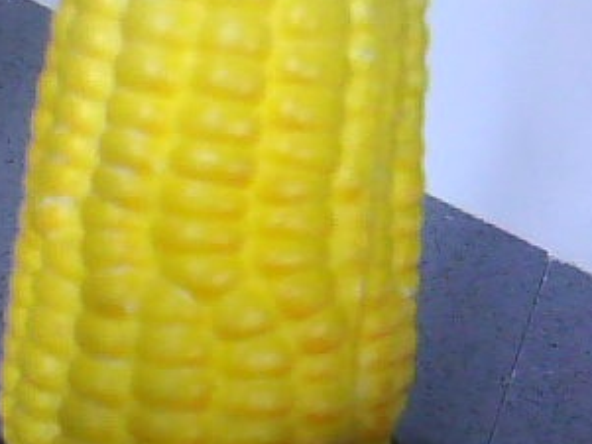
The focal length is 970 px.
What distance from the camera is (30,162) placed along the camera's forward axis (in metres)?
0.102

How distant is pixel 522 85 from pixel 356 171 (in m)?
0.497

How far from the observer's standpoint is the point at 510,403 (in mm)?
544

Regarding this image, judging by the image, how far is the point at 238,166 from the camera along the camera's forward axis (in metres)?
0.093

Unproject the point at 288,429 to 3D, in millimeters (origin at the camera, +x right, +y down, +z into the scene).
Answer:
(-1, 21, 96)

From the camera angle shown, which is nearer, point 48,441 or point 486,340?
point 48,441

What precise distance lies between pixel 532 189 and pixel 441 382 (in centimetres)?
14.4

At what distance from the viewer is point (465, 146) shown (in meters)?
0.612

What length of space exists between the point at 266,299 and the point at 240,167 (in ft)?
0.043

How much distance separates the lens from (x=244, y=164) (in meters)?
0.093

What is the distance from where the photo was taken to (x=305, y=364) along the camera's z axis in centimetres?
9.6

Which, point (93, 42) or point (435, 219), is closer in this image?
point (93, 42)

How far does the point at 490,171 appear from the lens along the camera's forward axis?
61.7 centimetres

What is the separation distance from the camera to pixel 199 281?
0.093 metres

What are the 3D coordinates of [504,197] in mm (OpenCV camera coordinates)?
(130, -15, 626)

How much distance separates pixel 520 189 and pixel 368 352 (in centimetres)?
53.3

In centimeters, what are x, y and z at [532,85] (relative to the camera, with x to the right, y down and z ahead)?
(13.3, -7.7, 57.0)

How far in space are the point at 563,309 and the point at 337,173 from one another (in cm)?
53.7

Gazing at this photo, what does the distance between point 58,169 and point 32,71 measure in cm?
55.9

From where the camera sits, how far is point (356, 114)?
0.096 metres

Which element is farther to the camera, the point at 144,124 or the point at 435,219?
the point at 435,219
